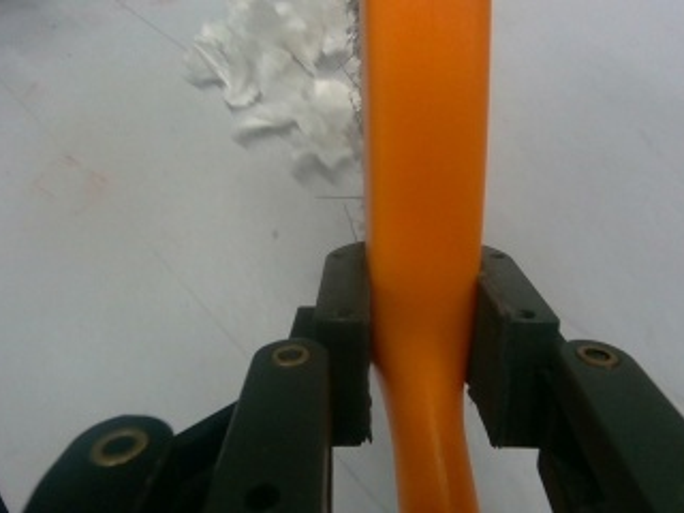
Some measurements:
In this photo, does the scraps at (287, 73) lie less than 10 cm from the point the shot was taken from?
no
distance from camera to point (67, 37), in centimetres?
~32.3 cm
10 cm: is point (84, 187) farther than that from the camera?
yes
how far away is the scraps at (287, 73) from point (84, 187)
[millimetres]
~124 mm
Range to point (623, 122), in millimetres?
~188 mm
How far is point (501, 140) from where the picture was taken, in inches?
~7.9 in
